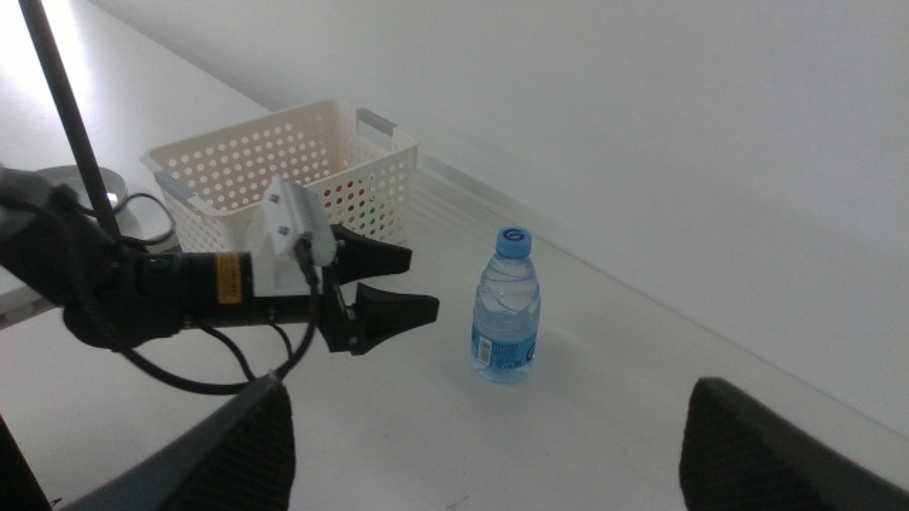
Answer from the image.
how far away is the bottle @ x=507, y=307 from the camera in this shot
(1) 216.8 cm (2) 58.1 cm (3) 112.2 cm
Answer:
2
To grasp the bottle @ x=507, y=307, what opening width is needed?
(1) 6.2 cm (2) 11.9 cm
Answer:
1
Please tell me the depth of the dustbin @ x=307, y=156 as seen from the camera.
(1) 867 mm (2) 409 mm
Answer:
1
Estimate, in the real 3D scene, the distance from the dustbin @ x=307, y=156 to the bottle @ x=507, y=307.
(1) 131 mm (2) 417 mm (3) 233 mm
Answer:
2
